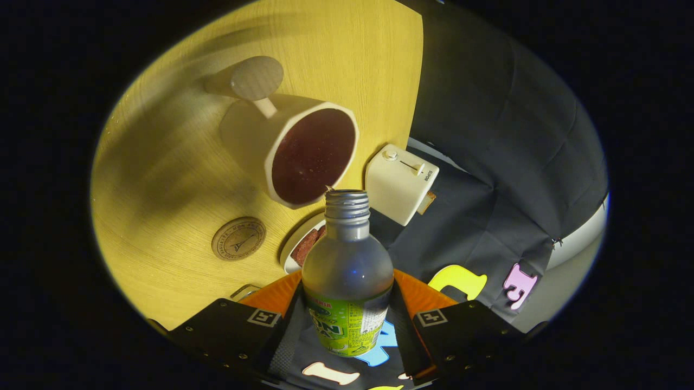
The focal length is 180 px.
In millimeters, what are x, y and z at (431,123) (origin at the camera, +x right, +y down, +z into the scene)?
(414, -466, 775)

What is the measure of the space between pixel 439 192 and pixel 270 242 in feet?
2.755

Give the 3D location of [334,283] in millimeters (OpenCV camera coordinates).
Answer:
(-10, 54, 92)

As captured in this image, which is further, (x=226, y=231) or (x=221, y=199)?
(x=226, y=231)

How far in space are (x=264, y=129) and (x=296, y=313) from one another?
0.122 metres

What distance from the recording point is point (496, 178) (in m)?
0.751

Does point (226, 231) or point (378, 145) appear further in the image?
point (378, 145)

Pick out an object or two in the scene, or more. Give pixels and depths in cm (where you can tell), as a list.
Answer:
- round wooden coaster (238, 239): 20.9 cm
- small white dish (290, 265): 36.9 cm
- cup (293, 146)
- juice bottle (347, 276): 9.3 cm
- yellow wooden tabletop (179, 179)
- white toaster (400, 183): 38.2 cm

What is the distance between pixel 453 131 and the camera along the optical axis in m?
0.724

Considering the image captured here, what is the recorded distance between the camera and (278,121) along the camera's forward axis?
0.075 m

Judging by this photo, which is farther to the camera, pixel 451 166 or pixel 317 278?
pixel 451 166

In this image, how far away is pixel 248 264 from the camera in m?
0.261

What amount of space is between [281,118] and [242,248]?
237 millimetres

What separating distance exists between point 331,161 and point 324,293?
0.375ft

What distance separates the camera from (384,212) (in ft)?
1.703

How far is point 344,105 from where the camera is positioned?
0.228 metres

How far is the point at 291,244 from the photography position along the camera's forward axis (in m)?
0.307

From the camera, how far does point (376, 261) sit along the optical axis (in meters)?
0.101
